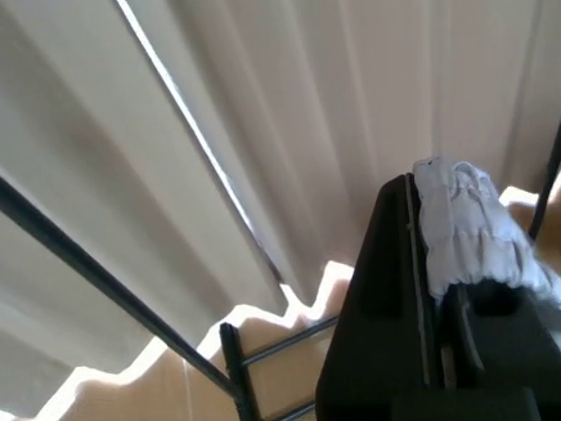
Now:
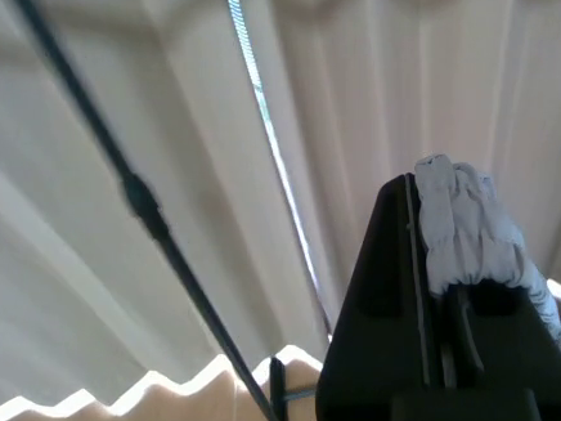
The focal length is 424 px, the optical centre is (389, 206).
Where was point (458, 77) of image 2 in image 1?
out of view
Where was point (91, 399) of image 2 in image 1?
[10, 417]
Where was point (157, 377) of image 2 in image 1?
[88, 372]
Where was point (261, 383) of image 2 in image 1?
[211, 354]
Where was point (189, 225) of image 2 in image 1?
[56, 171]
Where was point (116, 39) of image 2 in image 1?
out of view
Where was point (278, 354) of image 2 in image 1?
[227, 318]
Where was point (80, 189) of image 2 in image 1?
out of view
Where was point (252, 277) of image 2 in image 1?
[169, 231]
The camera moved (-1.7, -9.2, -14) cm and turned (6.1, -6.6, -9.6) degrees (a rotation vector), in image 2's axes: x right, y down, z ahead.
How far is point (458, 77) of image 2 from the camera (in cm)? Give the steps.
Same point in image 1: out of view, so can't triangulate
Depth by eye ≈ 72.2 cm
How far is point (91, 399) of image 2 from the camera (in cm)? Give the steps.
Same point in image 1: (10, 417)
Lens distortion: small
Corrected for the turn = (10, 417) rotated by (-6.1, 6.6, 9.6) degrees = (43, 392)
Disparity in x = 43 - 91 = -48 px
Pixels from centre = 43 - 389 = -346 px
Depth = (focal length · move right - pixels from centre · move ahead) / disparity = (424 · (-1.7) - (-346) · (-14)) / (-48) = (-720.8 - 4844) / (-48) = -5564.8 / (-48) = 115.9 cm
